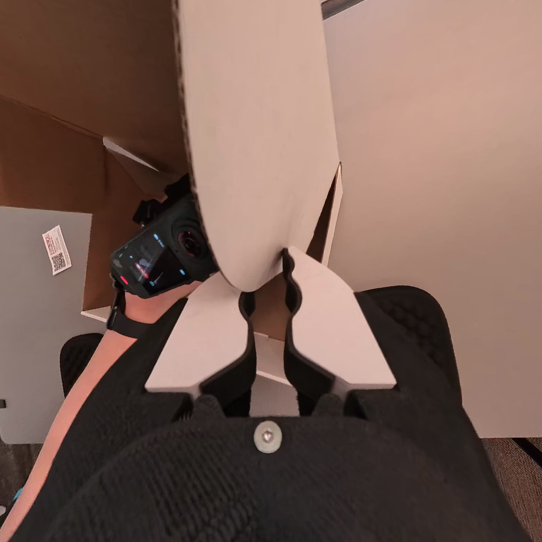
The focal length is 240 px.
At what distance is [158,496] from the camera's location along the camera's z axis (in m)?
0.043

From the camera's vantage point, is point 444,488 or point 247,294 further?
point 247,294

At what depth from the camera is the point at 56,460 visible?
5.1 centimetres

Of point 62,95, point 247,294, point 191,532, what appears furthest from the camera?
point 62,95

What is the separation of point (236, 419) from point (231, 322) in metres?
0.034

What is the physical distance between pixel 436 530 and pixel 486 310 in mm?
342

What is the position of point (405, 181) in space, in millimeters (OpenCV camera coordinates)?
(173, -115, 309)

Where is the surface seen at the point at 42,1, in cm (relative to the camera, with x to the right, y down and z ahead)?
(-11.3, -13.3, 11.8)

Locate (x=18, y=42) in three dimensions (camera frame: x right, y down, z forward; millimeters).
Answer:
(-152, -138, 144)

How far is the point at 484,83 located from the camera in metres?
0.283

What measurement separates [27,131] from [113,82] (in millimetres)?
128

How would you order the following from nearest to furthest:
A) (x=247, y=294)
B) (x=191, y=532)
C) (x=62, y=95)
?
(x=191, y=532) < (x=247, y=294) < (x=62, y=95)

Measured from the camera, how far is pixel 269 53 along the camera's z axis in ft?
0.256

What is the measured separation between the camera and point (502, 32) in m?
0.277

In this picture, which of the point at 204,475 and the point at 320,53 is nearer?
the point at 204,475

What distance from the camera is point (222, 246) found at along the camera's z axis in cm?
7.9

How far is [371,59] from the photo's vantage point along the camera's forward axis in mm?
316

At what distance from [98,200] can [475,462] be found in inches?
15.34

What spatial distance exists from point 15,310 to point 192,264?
648mm

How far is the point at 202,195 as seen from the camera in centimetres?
6.5

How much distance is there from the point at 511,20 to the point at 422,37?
0.090 meters

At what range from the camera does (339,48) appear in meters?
0.326

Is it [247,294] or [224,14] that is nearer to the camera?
[224,14]
